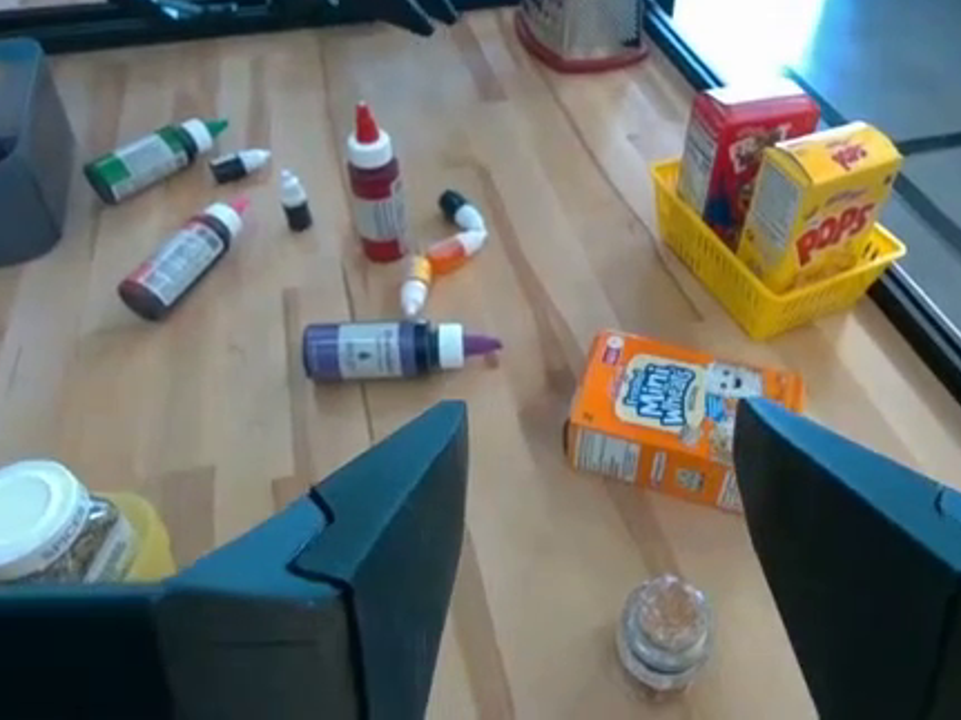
After the wrist spins the camera 360 degrees about its viewing axis, where does the orange box at (658, 393) appear, right or left?

right

Which direction in the camera image, left or right, would you advise sending the gripper so it ends up farther from the red-bodied bottle at (371, 163)?

right

